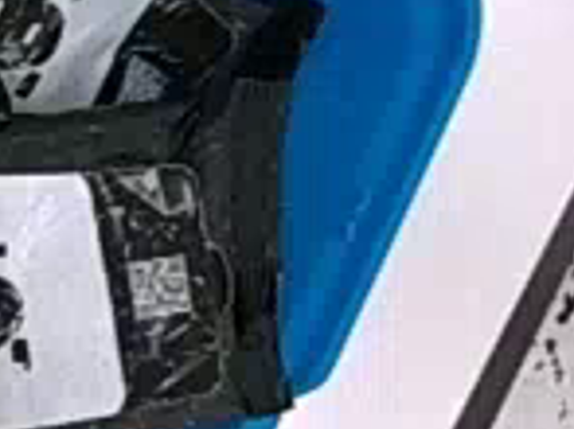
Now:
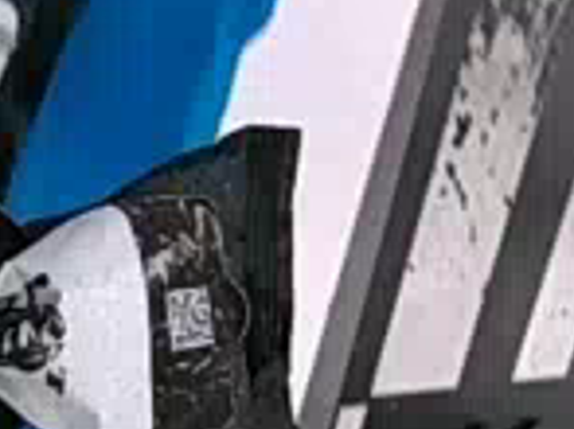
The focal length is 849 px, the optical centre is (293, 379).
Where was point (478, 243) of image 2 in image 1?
[567, 421]
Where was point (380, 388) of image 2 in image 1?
out of view
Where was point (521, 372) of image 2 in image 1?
out of view
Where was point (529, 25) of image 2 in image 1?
out of view
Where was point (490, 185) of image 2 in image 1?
out of view
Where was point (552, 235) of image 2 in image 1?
out of view
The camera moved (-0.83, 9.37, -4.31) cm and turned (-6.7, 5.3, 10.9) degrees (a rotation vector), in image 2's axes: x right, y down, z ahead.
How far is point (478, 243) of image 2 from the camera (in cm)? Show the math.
Same point in image 1: (567, 421)
Lens distortion: small
With the camera's turn undone = (567, 421) rotated by (6.7, -5.3, -10.9) degrees = (478, 278)
Shift in y = 278 - 243 = 35 px
Pixels from centre = 278 - 379 = -101 px
Depth = (focal length × move down - pixels from centre × move ahead) / shift = (849 × 9.37 - (-101) × (-4.31)) / 35 = (7955.13 - 435.31) / 35 = 7519.82 / 35 = 214.9 cm
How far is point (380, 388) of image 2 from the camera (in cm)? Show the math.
Same point in image 1: out of view, so can't triangulate
Depth by eye ≈ 202.5 cm
